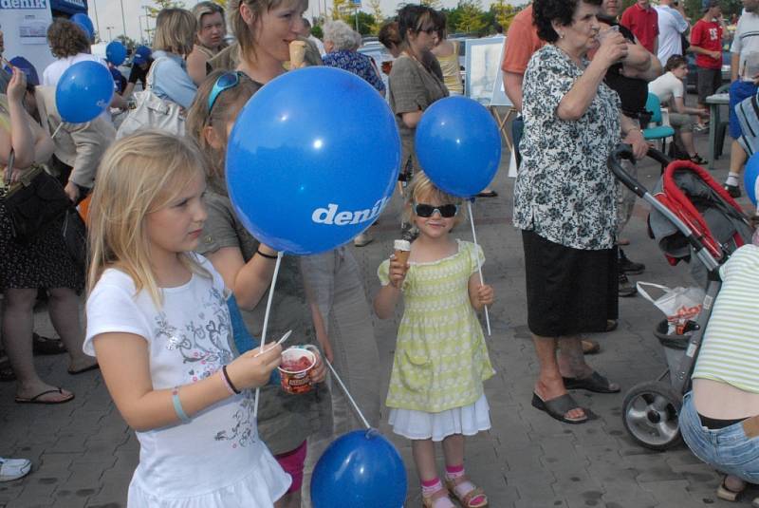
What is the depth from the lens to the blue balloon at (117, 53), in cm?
1145.3
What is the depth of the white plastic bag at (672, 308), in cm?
372.7
